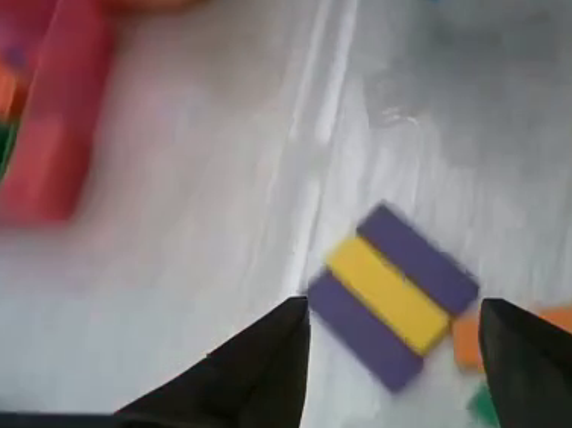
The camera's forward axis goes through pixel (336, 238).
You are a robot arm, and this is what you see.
1. Where in 3D space is the yellow bar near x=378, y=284, relative to the camera? Use the camera axes x right, y down, z forward and give the answer in centimeters.
(2.3, 2.5, 27.5)
